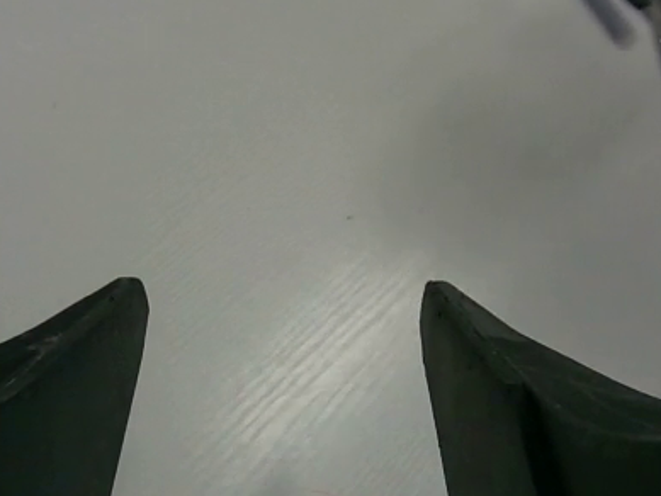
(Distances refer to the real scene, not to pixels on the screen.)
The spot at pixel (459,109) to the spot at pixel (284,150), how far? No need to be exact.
11 cm.
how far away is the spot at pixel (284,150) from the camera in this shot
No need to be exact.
36 cm.
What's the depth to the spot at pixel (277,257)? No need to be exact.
34 cm.
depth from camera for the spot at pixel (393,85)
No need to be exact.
39 cm.
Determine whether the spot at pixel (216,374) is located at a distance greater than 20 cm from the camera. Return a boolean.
True
